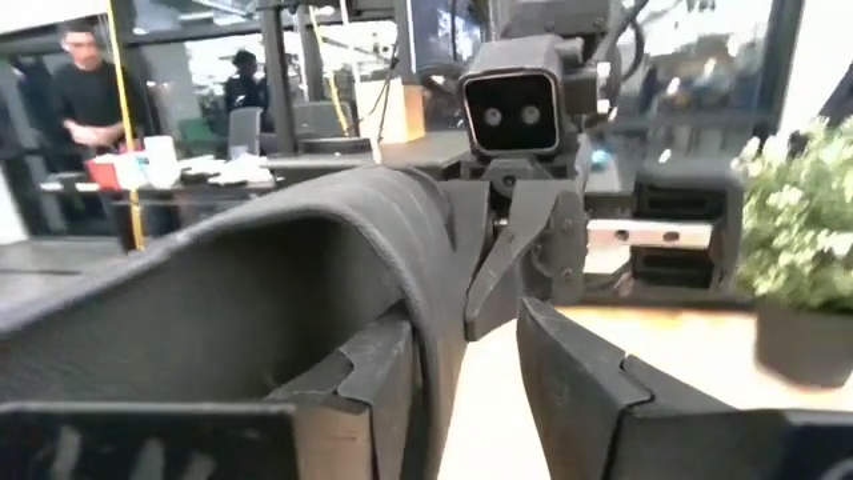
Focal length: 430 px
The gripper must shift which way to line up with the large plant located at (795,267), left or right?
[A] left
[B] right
B
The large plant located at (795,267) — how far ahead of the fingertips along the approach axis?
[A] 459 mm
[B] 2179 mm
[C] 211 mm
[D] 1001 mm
C
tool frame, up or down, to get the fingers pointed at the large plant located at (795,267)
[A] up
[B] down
B
